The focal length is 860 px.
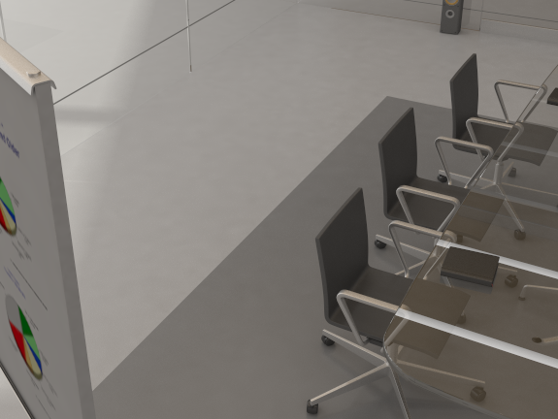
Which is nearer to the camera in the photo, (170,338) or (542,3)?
(170,338)

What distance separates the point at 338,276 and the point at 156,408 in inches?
37.2

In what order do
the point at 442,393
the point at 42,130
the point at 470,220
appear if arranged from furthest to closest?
1. the point at 470,220
2. the point at 442,393
3. the point at 42,130

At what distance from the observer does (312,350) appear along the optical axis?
3.94m

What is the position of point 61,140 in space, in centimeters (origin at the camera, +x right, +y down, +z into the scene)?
(-140, -44, 543)

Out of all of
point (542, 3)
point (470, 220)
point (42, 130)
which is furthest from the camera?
point (542, 3)

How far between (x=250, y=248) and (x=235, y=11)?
3.04m

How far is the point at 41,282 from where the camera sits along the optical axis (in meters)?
1.70

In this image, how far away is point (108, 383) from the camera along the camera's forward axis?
12.3ft

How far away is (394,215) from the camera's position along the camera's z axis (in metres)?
4.10

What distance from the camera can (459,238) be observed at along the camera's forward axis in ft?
11.2

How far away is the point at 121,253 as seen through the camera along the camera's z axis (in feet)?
15.0

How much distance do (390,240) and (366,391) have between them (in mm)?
1022

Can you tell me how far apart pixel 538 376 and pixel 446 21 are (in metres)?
4.97

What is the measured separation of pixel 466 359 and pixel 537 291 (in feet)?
1.55

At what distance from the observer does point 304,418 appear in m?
3.60

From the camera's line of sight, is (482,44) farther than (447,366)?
Yes

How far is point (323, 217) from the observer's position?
487cm

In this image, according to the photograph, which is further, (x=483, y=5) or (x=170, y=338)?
(x=483, y=5)

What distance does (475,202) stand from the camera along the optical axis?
365 centimetres

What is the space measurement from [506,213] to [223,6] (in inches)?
153

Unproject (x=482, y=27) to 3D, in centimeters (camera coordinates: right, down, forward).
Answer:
(171, -153, 730)

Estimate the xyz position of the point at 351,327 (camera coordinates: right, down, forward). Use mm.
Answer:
(271, 442, 3323)
